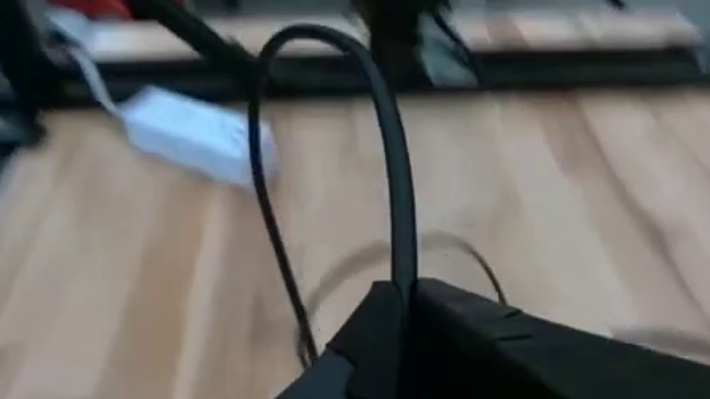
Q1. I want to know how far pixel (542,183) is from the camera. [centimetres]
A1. About 45 centimetres from the camera.

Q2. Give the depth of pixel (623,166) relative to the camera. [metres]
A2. It's roughly 0.47 metres from the lens.

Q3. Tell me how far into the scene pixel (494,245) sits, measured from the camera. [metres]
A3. The depth is 0.40 metres.

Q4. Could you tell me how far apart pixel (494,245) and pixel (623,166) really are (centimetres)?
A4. Roughly 16 centimetres.

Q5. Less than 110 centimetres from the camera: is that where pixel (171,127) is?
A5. Yes

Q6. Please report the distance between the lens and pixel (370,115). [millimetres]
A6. Its depth is about 520 millimetres.

